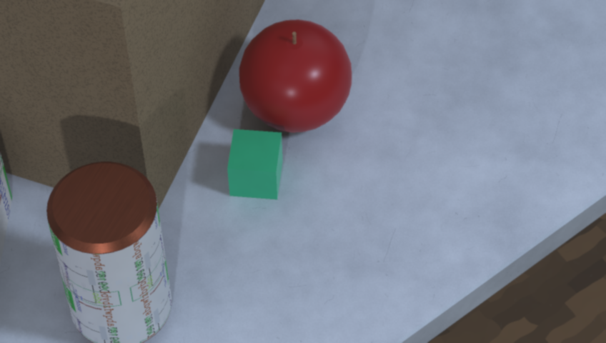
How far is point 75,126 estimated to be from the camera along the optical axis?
1113 mm

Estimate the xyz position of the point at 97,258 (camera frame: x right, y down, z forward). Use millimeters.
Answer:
(-121, 51, 1021)

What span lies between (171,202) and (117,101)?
0.422 ft

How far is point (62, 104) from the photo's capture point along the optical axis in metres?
1.097

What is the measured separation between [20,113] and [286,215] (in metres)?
0.191

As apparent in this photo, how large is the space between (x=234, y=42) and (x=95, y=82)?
19.2cm

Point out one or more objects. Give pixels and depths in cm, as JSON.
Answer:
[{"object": "cube", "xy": [255, 164], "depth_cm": 115.5}]

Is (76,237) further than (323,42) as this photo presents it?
No

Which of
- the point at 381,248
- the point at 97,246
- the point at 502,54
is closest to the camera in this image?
the point at 97,246

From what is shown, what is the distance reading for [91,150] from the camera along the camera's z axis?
1129mm

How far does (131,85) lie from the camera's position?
1.050 m

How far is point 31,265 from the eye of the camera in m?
1.151

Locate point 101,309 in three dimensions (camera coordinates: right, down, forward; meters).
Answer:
(-0.125, 0.085, 1.071)

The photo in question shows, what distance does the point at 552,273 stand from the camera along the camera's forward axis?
199.2 centimetres

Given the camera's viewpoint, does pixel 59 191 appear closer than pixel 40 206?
Yes

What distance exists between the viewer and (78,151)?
1136mm

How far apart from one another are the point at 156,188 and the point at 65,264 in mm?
129

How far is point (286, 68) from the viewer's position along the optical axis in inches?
45.53
